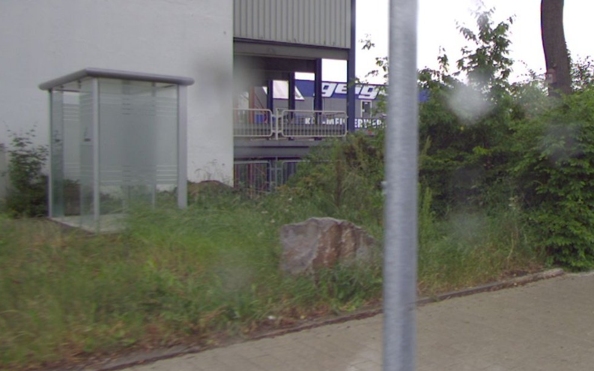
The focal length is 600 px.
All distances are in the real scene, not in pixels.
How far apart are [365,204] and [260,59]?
41.5ft

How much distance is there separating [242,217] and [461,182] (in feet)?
13.4

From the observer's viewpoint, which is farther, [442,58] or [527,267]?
[442,58]

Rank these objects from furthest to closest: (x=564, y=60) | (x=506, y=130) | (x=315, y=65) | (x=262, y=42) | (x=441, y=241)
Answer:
(x=315, y=65) > (x=262, y=42) > (x=564, y=60) > (x=506, y=130) > (x=441, y=241)

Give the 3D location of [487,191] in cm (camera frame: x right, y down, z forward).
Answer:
(305, 9, 926)

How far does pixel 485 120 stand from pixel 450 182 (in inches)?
47.8

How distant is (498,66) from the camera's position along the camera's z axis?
30.8ft

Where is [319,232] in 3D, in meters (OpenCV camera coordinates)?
(0.24, 0.46, 6.04)

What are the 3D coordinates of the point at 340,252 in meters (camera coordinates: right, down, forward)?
(0.47, 0.67, 6.20)

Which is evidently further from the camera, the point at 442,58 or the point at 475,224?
the point at 442,58

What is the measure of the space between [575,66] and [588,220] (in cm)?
760

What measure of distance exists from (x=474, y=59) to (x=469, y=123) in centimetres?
100

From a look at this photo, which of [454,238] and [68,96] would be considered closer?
[454,238]

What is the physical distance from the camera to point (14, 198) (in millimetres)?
11250

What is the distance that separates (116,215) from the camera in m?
8.55

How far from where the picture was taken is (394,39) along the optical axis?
264 cm

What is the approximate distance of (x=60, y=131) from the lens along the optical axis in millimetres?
11135

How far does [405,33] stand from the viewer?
2612 mm

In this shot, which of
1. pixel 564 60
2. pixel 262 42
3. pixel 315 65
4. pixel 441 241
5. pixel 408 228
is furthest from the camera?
pixel 315 65

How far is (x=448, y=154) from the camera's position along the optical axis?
9.64 m

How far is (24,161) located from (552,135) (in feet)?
29.7

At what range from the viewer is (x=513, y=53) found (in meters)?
9.25

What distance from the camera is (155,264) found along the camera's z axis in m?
6.46
